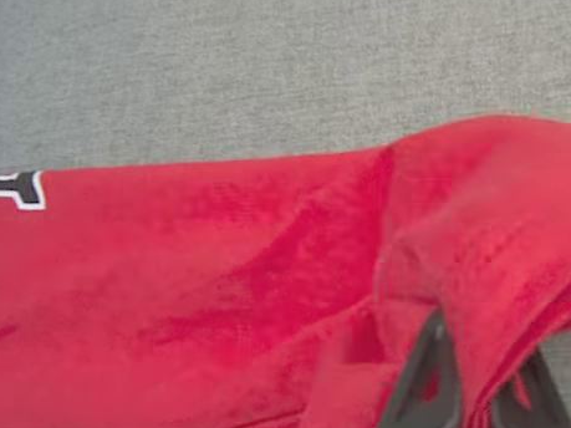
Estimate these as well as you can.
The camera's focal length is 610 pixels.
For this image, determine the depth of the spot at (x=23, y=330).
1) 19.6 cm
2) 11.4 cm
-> 1
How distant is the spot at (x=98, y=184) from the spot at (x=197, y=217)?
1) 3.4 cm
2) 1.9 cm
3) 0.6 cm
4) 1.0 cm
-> 1
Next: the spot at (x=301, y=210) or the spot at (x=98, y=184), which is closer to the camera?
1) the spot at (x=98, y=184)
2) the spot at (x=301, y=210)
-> 2
